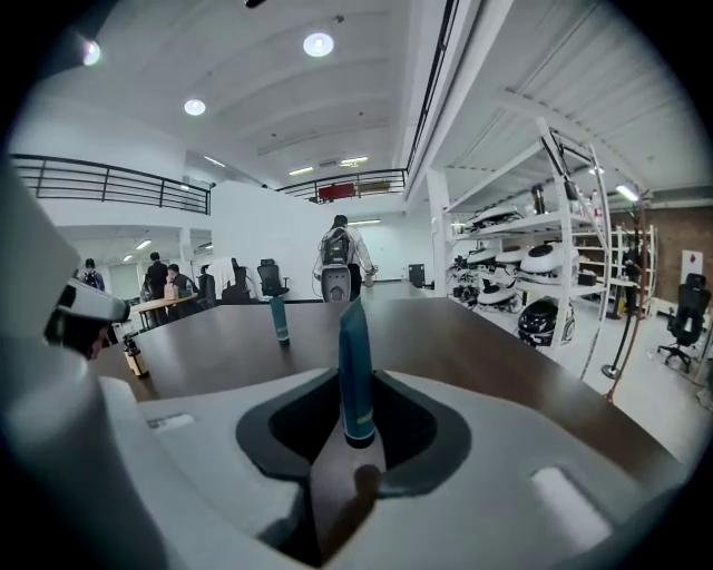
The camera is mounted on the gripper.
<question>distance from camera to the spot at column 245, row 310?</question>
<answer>2 feet.</answer>
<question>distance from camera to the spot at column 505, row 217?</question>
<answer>4 feet.</answer>
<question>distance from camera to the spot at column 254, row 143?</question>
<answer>15 feet.</answer>
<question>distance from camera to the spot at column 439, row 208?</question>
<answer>8 feet.</answer>
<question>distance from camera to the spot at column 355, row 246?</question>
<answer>6 feet.</answer>
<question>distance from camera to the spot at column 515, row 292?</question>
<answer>4 feet.</answer>
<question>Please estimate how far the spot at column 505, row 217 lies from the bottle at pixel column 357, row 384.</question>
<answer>About 6 feet apart.</answer>
